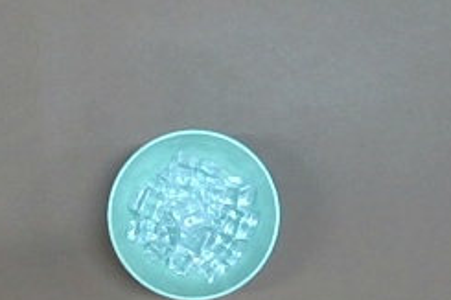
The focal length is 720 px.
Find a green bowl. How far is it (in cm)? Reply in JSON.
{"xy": [151, 159], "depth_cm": 58.6}
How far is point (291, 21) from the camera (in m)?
0.601
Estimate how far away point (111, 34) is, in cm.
60.2
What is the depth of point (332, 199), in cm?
61.5
